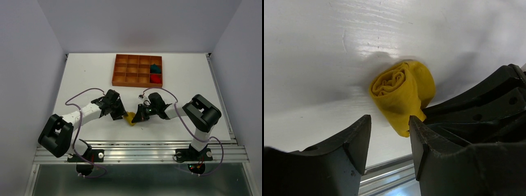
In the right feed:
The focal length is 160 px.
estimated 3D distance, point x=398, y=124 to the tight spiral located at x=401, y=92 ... 4.3 centimetres.
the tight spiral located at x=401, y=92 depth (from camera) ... 15.0 centimetres.
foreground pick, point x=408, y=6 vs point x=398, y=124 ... Point x=408, y=6.
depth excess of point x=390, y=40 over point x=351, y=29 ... 2.3 centimetres.
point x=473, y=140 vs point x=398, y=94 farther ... Point x=473, y=140.
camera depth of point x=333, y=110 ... 16.1 centimetres.
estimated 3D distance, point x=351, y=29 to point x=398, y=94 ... 6.7 centimetres.
